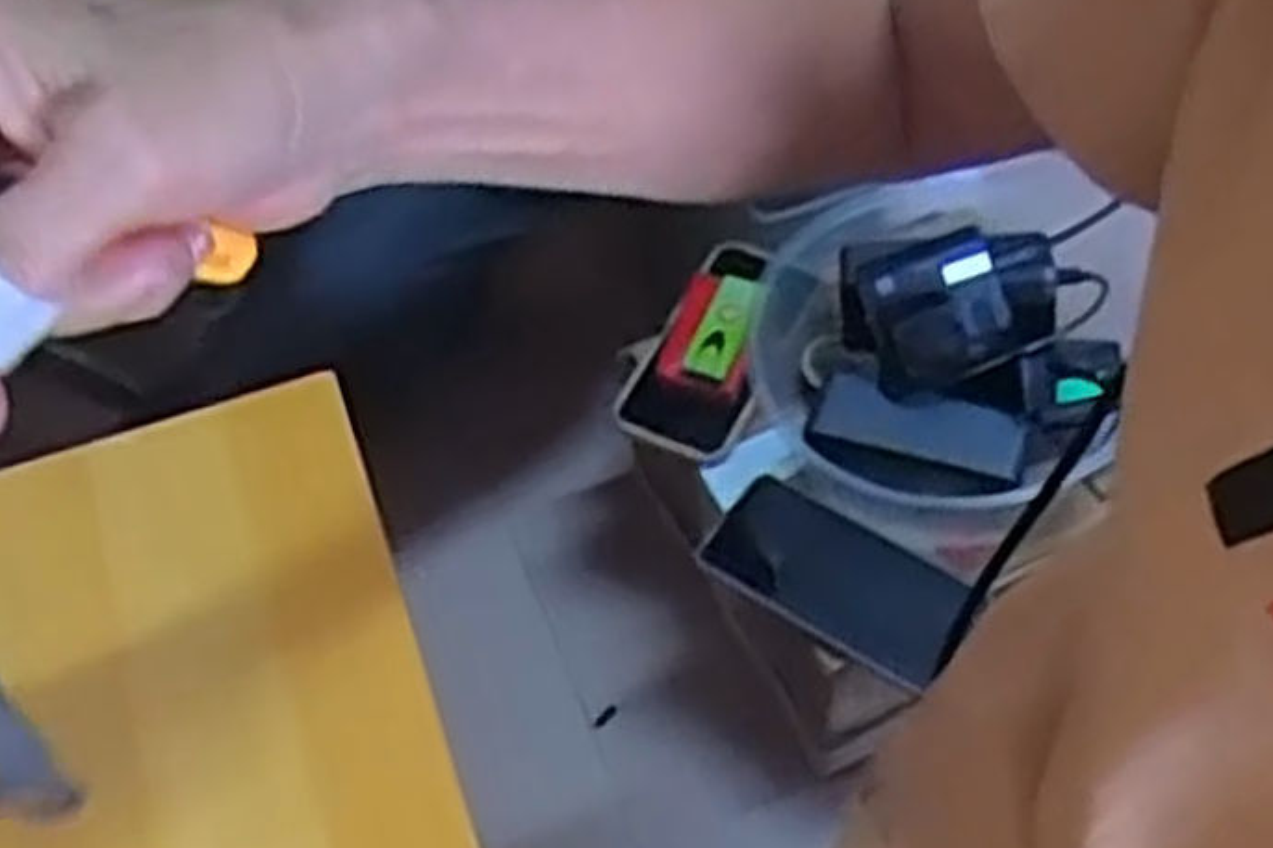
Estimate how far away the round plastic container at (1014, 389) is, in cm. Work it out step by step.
Opposite edges: (753, 342), (1129, 342)
Physical size ≈ 23.2 cm
Apparent size = 1129 - 753 = 376 px
Focal length ≈ 1460 px
Depth = focal length × physical size / apparent size = 1460 × 23.2 / 376 = 90.1 cm
